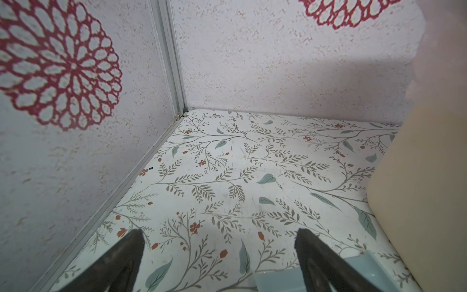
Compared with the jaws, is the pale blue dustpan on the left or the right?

Right

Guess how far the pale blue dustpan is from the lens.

About 16.7 centimetres

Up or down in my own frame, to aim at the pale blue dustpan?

Down

